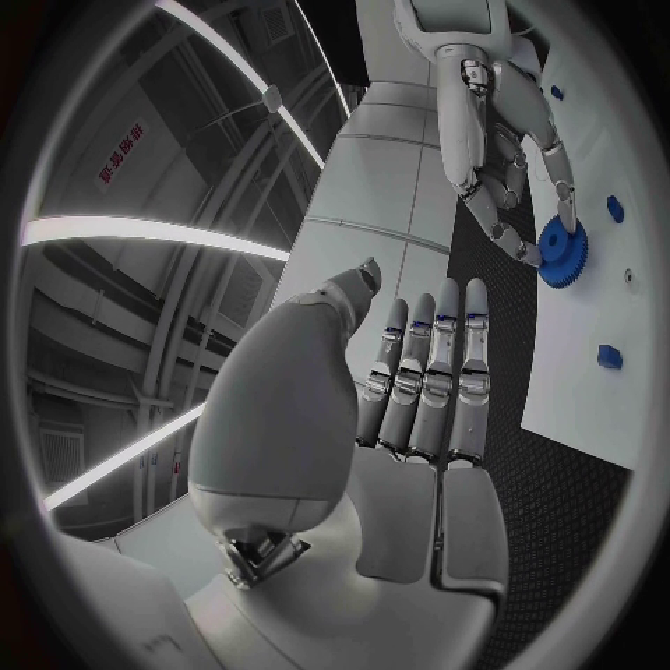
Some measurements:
Which of the two, pixel x=233, y=337 or pixel x=367, y=136, is further from the camera?
Answer:
Pixel x=233, y=337.
Which has the lower depth value, pixel x=293, y=179 or pixel x=377, y=235?
Answer:
Pixel x=377, y=235.
For this image, determine the depth of pixel x=365, y=247. In meters, please.
Answer:
1.24 meters.
Which is closer to where the photo was taken from, pixel x=187, y=369 or pixel x=228, y=327?
Answer:
Pixel x=187, y=369.
Determine the distance from pixel x=233, y=337 to pixel x=377, y=235. In meters, please.
Answer:
2.48 meters.
Q: distance between pixel x=365, y=247 and pixel x=187, y=369 in meters?
Answer:
2.52 meters.
Say how far pixel x=228, y=327 is from pixel x=367, y=136. In meters, please.
Answer:
2.68 meters.
